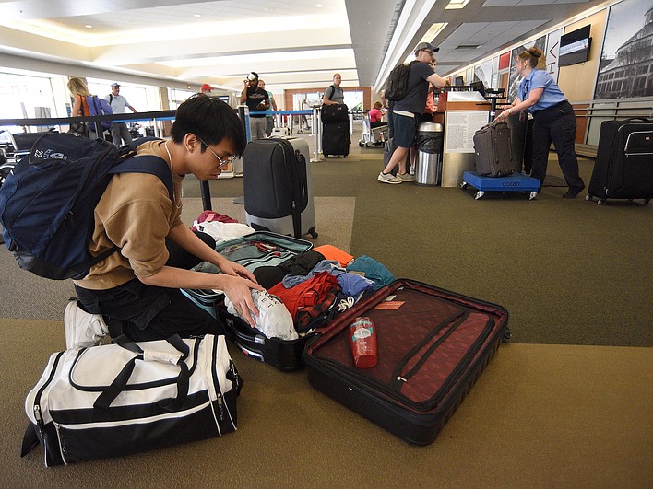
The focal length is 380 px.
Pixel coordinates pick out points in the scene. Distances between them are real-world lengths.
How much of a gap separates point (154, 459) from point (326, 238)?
2098mm

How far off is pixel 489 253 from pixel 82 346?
246cm

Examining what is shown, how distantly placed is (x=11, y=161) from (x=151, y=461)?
15.8ft

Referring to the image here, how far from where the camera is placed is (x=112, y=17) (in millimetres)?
10954

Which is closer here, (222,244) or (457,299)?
(457,299)

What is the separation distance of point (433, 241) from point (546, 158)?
2495 millimetres

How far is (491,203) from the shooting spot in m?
4.17

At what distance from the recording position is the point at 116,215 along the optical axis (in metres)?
1.12

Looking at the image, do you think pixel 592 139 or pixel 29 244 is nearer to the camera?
pixel 29 244

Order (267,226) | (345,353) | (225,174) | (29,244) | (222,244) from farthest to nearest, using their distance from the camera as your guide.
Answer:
(225,174), (267,226), (222,244), (345,353), (29,244)

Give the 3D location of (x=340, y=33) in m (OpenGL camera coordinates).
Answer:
(0.45, 6.77, -12.29)

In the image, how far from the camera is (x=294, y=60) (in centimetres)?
1863

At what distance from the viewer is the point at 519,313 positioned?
1.92 meters

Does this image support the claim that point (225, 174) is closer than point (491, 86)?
Yes

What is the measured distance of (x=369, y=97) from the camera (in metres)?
31.0

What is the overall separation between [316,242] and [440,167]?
2843mm

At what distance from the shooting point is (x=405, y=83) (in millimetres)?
4715

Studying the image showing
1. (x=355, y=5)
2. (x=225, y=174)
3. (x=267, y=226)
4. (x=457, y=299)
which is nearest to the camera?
(x=457, y=299)

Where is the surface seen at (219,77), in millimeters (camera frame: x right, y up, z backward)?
(-7199, 11266, -25594)

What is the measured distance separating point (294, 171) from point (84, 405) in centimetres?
191

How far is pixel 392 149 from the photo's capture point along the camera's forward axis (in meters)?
5.68

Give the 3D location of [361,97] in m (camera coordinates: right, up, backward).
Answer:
(2.77, 11.91, -30.99)

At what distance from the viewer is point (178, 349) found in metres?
1.23
